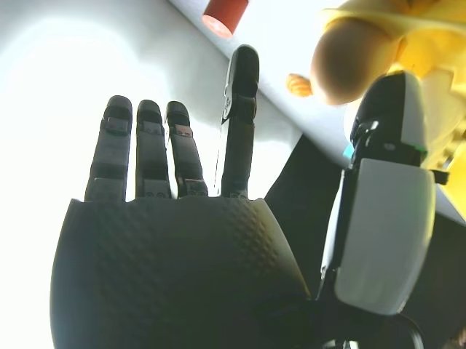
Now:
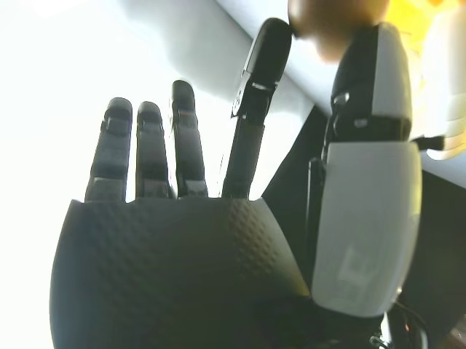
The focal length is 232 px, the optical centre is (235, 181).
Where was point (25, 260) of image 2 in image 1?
[22, 278]
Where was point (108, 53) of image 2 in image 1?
[117, 89]
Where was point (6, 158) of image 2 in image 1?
[16, 180]
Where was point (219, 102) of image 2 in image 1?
[215, 131]
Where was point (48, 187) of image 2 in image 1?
[52, 208]
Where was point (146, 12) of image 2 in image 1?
[153, 55]
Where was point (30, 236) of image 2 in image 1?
[30, 254]
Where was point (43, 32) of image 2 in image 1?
[62, 71]
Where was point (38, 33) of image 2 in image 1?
[58, 71]
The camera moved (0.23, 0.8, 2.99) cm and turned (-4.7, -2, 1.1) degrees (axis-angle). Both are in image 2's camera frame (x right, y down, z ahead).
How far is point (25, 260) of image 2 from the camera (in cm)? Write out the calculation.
Match in image 1: (22, 278)
Lens distortion: too large to triangulate
Estimated depth ≈ 32.4 cm
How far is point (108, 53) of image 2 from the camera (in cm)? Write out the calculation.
Match in image 1: (117, 89)
Lens distortion: too large to triangulate
Estimated depth ≈ 26.9 cm
